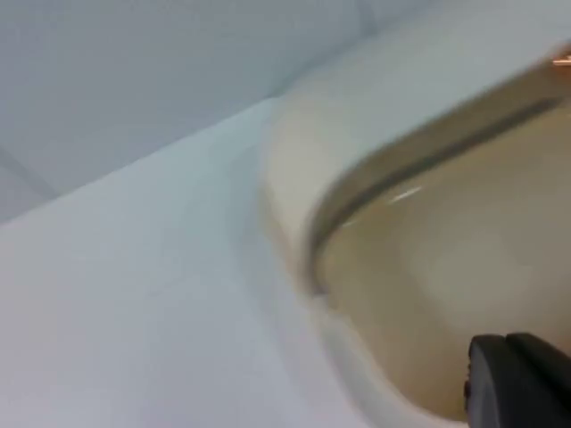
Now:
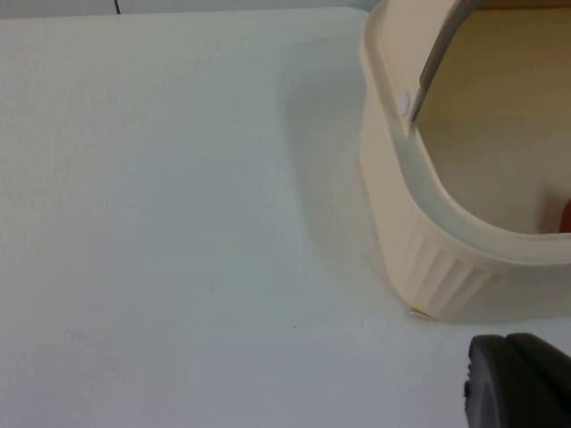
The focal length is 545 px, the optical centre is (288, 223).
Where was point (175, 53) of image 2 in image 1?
[122, 219]
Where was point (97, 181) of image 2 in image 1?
[84, 395]
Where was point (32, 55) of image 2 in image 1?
out of view
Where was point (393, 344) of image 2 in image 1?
out of view
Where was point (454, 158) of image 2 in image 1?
[423, 242]
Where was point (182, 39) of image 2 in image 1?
[125, 200]
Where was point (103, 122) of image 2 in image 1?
[75, 325]
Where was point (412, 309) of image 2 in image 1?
out of view
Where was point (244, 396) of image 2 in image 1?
out of view
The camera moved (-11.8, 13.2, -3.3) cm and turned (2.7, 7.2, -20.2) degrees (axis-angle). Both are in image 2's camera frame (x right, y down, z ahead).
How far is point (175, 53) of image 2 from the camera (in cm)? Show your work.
In image 1: (122, 219)
Lens distortion: small
Without the rotation = (122, 219) rotated by (-2.7, -7.2, 20.2) degrees = (53, 173)
Disparity in x = 53 - 175 = -122 px
Pixels from centre = 53 - 288 = -235 px
Depth = (focal length · move right - pixels from centre · move ahead) / disparity = (545 · (-11.8) - (-235) · (-3.3)) / (-122) = (-6431 - 775.5) / (-122) = -7206.5 / (-122) = 59.1 cm
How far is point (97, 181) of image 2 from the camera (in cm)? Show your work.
In image 1: (84, 395)
Lens distortion: small
Without the rotation = (84, 395) rotated by (-2.7, -7.2, 20.2) degrees = (-57, 335)
Disparity in x = -57 - 97 = -154 px
Pixels from centre = -57 - 288 = -345 px
Depth = (focal length · move right - pixels from centre · move ahead) / disparity = (545 · (-11.8) - (-345) · (-3.3)) / (-154) = (-6431 - 1138.5) / (-154) = -7569.5 / (-154) = 49.2 cm
